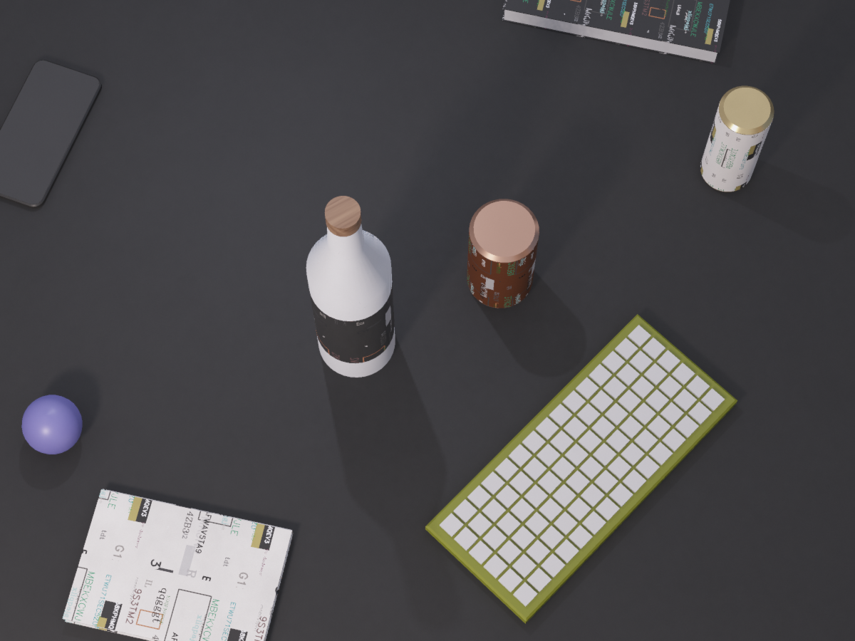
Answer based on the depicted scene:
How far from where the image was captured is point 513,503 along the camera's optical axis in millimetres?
1681

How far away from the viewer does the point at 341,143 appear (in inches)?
72.37

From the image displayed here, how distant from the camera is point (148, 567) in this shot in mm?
1660

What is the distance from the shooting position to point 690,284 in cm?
177.9

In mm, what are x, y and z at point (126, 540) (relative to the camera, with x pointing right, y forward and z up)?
(-283, 1670, -207)

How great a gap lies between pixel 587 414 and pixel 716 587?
0.203 meters

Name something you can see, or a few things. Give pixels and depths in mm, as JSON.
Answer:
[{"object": "can", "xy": [501, 253], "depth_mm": 1659}, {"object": "ball", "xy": [52, 424], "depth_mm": 1668}]

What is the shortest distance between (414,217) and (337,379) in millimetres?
191

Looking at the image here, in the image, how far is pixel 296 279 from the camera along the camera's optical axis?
1782 mm

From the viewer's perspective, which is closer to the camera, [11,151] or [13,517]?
[13,517]

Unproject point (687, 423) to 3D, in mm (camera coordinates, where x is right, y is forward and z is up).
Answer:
(250, 1707, -99)

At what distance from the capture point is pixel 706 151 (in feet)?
5.847

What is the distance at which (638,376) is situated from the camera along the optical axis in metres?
1.727

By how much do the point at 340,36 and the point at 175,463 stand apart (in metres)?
0.496

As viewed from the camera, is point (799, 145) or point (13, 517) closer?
point (13, 517)

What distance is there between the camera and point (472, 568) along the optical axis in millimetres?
1659

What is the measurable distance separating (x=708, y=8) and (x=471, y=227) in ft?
1.322
